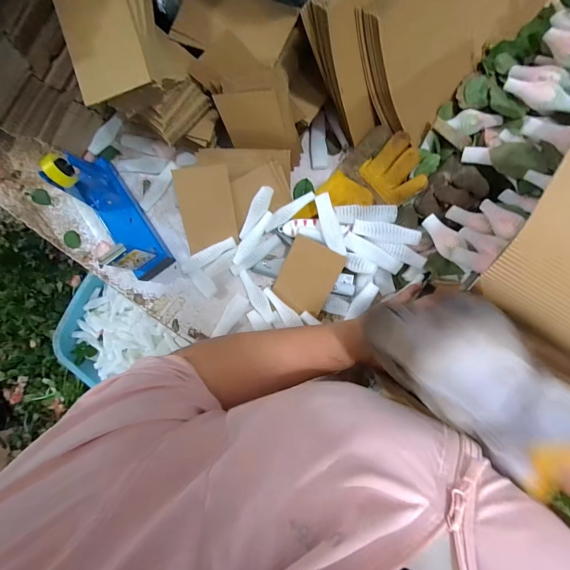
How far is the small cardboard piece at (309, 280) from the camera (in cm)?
48.2
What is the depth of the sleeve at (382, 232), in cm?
45.2
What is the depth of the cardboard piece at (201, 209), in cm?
52.6
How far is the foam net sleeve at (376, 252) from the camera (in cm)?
45.8
